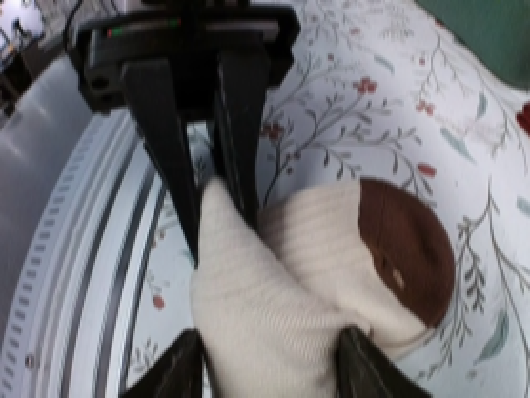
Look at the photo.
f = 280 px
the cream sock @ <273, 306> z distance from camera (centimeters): 8.5
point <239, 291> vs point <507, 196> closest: point <239, 291>
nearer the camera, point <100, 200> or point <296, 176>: point <296, 176>
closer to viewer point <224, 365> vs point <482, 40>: point <224, 365>
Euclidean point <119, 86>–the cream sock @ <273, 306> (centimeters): 9.5
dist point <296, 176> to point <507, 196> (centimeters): 12.1
